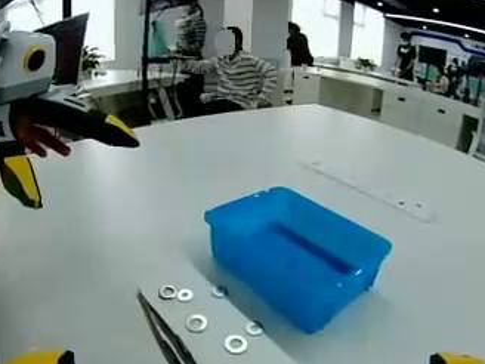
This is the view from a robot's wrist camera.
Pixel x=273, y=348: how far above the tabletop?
Its height is 0.0 cm.
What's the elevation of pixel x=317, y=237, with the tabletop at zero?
It's 1.6 cm up.
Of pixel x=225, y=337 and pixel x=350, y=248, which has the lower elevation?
It's pixel x=225, y=337.
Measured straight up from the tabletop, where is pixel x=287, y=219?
It's 1.7 cm up.
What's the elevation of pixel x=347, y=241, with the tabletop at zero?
It's 3.2 cm up.
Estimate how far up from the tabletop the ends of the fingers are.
The tips are 10.4 cm up.
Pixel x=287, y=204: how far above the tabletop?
Its height is 3.6 cm.
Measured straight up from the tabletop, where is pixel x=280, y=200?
Its height is 3.8 cm.
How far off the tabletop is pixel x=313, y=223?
Its height is 3.1 cm.
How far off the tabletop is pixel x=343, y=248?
Its height is 2.1 cm.
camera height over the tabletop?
The camera is at 22.1 cm.
